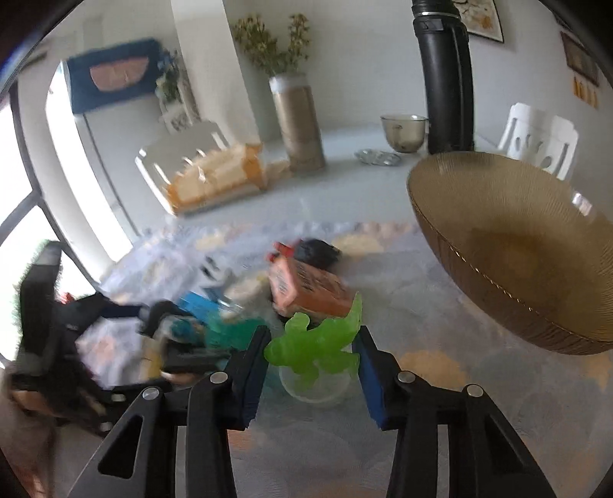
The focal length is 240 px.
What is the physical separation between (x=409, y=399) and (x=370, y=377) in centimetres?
2.0

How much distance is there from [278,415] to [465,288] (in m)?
0.140

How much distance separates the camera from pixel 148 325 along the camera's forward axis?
15.8 cm

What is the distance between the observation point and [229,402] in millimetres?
68

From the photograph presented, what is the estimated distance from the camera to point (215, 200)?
389 millimetres

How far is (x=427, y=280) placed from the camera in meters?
0.187

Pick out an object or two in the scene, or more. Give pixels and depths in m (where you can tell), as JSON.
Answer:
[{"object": "green translucent toy", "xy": [314, 345], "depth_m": 0.105}, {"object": "brown ribbed bowl", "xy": [517, 245]}]

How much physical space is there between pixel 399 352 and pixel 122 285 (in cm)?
36.8

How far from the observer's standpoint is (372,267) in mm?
211

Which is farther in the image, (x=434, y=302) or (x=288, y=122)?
(x=288, y=122)

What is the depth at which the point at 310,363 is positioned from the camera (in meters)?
0.106

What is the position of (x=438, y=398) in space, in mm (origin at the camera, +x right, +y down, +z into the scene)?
(45, 44, 65)

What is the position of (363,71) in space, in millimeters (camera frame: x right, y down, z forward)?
(198, -723, 608)

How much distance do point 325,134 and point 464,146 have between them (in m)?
0.489

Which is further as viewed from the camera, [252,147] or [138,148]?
[138,148]

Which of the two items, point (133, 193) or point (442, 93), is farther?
point (133, 193)

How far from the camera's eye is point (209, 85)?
2.011ft

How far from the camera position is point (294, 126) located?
0.356m
